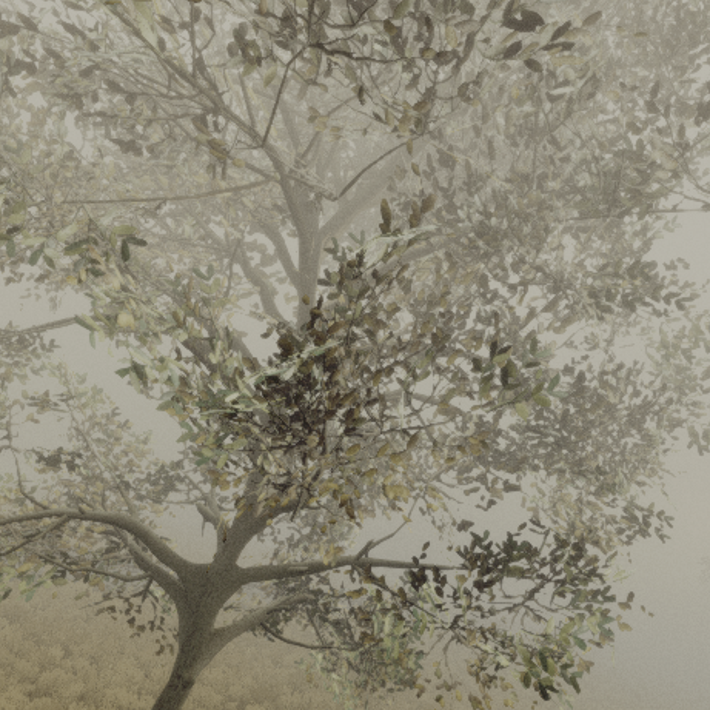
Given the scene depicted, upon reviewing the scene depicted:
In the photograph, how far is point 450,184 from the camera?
698 cm

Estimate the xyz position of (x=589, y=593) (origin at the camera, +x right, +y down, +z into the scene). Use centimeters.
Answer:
(348, 354, 697)

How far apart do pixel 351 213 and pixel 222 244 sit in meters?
2.83

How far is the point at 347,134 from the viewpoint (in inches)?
391

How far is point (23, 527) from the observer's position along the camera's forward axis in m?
10.7

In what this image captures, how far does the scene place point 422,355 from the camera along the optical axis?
971 centimetres

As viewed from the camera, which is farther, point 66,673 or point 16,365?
point 66,673

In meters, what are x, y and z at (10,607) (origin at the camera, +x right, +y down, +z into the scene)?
(-9.13, 6.74, 13.14)

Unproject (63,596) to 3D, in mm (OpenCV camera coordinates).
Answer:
(-9486, 7959, 16147)

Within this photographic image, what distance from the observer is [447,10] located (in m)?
3.91

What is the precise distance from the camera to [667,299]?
6.36 metres

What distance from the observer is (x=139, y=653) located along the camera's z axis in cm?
1326

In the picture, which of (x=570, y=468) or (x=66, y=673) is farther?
(x=66, y=673)

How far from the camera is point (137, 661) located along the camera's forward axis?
12499 millimetres

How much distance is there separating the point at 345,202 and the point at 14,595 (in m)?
14.0

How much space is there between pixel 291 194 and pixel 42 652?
1141cm

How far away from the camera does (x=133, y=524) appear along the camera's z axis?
7867 mm

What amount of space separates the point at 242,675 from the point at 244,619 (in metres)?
6.54

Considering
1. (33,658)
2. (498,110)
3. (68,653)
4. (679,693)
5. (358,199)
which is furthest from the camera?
(679,693)

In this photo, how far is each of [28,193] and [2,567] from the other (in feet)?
22.2

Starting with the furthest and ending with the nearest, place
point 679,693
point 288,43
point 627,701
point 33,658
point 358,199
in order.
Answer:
point 679,693
point 627,701
point 33,658
point 358,199
point 288,43

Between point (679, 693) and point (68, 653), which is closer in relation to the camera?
point (68, 653)
